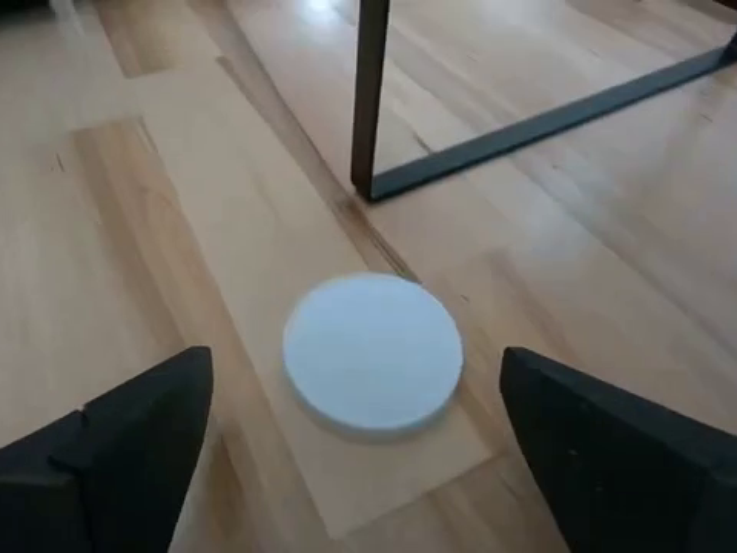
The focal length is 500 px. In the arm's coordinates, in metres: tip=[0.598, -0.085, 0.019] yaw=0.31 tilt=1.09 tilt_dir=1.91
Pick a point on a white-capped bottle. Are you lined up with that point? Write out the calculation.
White-capped bottle: at (375, 352)
Going straight down, the gripper lands at: (362, 395)
Offset right in the image ≈ 0.004 m
Offset up in the image ≈ 0.011 m
Image right, in the arm's axes = (cos(yaw), sin(yaw)) = (cos(0.31), sin(0.31)) = (0.952, 0.305)
Image up, in the arm's axes = (-sin(yaw), cos(yaw)) = (-0.305, 0.952)
Move = offset right × image right + offset up × image up = 0.004 × (0.952, 0.305) + 0.011 × (-0.305, 0.952) = (0.000, 0.012) m
New position = tip + move = (0.598, -0.085) + (0.000, 0.012) = (0.598, -0.073) m
Distance to move = √(0.000² + 0.012²) = 0.012 m
Lined up (within 0.02 m)? 0.012 < 0.02, so yes
